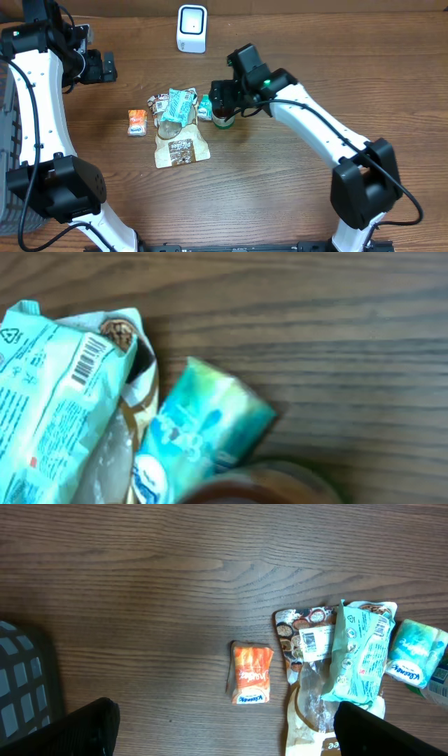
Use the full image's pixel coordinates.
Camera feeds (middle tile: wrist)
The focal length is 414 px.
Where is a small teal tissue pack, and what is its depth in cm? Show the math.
Position in the image: (198, 434)
Edges: (141, 502), (238, 381)
Size in pixels = sqrt((238 - 141)^2 + (502 - 381)^2) = 155 px
Physical size ≈ 7.5 cm
Depth = focal length * physical size / size in pixels = 414 * 7.5 / 155 = 20.0 cm
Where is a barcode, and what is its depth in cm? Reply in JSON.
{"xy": [89, 360], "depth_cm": 20.5}
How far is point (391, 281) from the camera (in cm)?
19.4
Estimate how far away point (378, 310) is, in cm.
19.6
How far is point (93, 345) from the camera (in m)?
0.21
